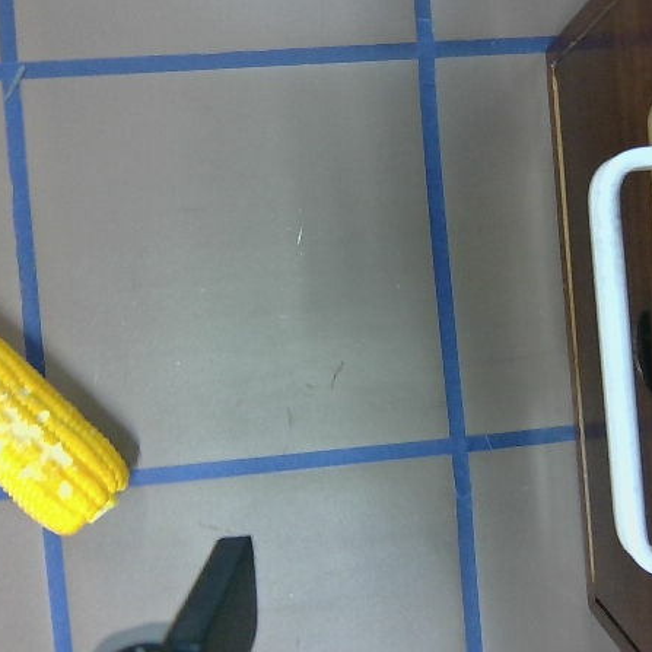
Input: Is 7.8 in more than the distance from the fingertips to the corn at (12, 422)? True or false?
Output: False.
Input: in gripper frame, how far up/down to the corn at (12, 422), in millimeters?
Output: The up/down offset of the corn at (12, 422) from the tool axis, in the gripper's frame, is 25 mm down.
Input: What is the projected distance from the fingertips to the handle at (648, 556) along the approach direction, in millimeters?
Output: Something like 98 mm.
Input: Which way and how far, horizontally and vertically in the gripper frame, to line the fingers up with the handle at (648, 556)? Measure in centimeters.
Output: Move 8.2 cm to the right and 5.2 cm down.
